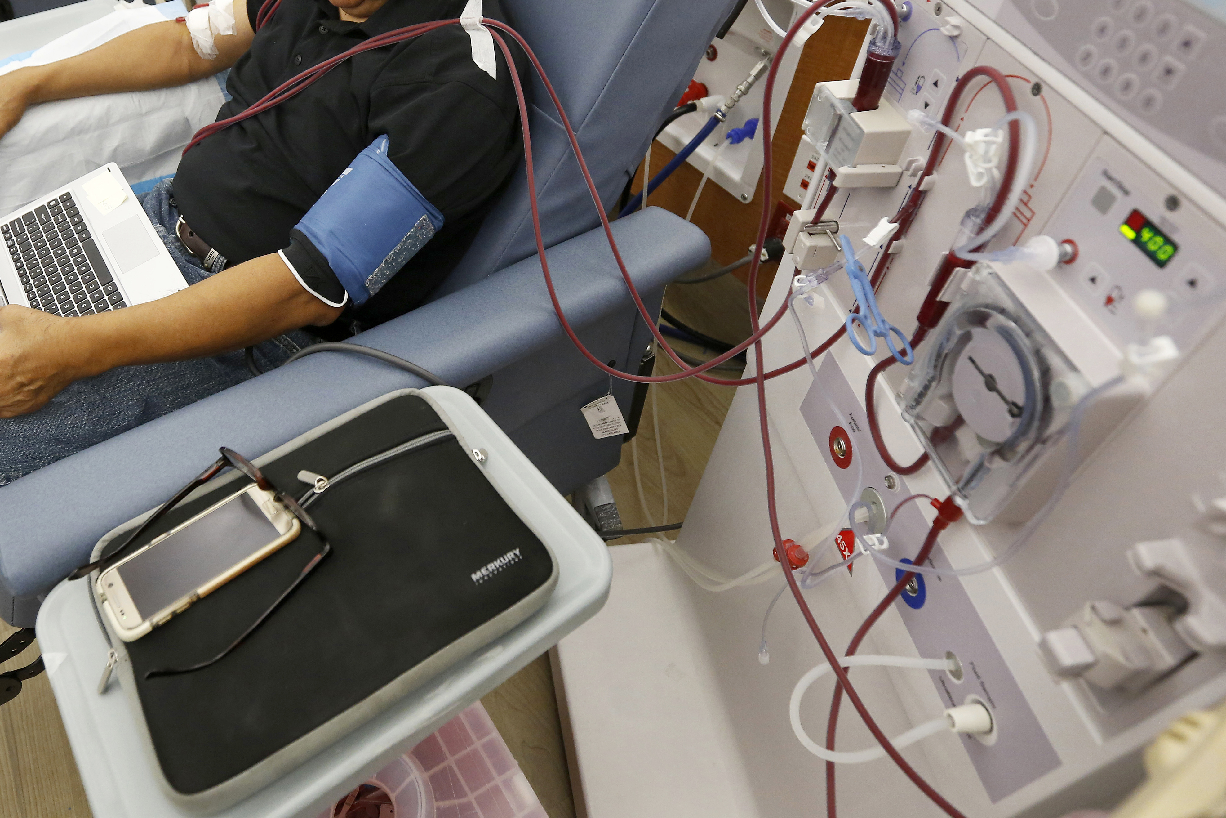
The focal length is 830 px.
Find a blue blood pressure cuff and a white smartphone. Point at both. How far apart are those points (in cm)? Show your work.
Blue blood pressure cuff: pixel (361, 231), depth ≈ 83.6 cm
White smartphone: pixel (193, 559), depth ≈ 57.0 cm
Offset across the image ≈ 28.3 cm
Depth offset = 83.6 - 57.0 = 26.6 cm
Straight-line distance = √(offset across the image² + depth offset²) = √(28.3² + 26.6²) = 38.8 cm
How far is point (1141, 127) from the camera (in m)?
0.44
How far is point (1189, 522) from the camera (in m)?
0.42
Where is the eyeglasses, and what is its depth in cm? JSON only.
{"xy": [179, 498], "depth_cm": 60.9}
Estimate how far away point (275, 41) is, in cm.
105.5
